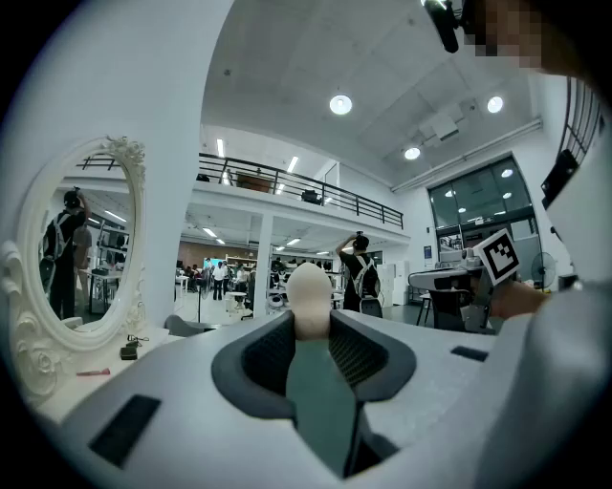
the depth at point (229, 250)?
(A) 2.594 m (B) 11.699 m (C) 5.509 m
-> (C) 5.509 m
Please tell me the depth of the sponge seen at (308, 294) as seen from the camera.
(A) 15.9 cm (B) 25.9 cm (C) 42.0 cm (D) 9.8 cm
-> (D) 9.8 cm
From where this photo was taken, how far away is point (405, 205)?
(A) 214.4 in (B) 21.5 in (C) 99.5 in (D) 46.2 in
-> (A) 214.4 in
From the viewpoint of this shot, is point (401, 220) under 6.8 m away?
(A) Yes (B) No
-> (A) Yes
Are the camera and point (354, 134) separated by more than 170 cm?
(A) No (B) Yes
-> (B) Yes
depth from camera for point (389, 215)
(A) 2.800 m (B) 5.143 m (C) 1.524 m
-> (B) 5.143 m
